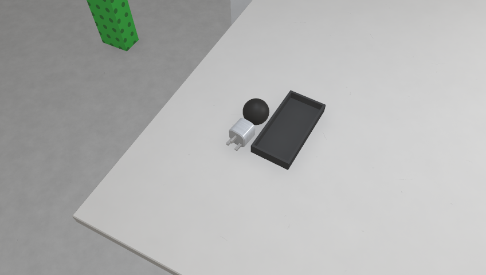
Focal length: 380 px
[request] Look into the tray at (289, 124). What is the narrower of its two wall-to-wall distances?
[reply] 8 cm.
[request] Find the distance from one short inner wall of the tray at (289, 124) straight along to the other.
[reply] 17 cm.
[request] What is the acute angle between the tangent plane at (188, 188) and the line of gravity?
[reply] 90°.
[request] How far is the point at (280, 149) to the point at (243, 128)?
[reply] 9 cm.
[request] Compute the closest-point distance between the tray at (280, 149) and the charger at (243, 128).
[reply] 1 cm.
